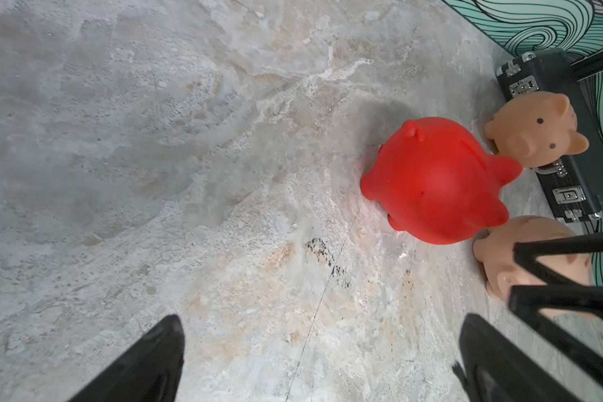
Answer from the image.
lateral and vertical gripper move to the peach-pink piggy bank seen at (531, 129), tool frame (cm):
right 30, down 5
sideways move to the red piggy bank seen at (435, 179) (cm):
right 10
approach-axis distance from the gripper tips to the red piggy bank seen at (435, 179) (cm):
15
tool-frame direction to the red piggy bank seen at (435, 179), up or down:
down
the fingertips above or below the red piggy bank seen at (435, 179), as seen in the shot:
below
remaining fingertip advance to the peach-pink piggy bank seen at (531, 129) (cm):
31
